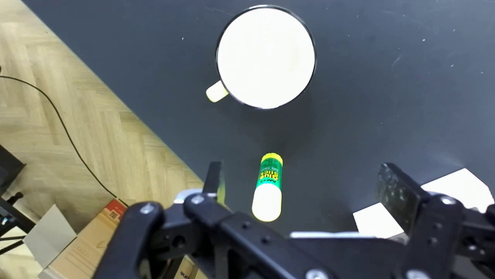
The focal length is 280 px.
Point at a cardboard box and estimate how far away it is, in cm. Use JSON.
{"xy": [72, 266], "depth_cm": 105.7}
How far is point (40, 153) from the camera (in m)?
1.34
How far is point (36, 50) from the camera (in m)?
1.15
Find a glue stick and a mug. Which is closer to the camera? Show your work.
Glue stick: at (267, 198), depth ≈ 30.0 cm
Mug: at (265, 45), depth ≈ 25.9 cm
Comparison: 25.9 < 30.0
Closer: mug
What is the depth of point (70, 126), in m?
1.27
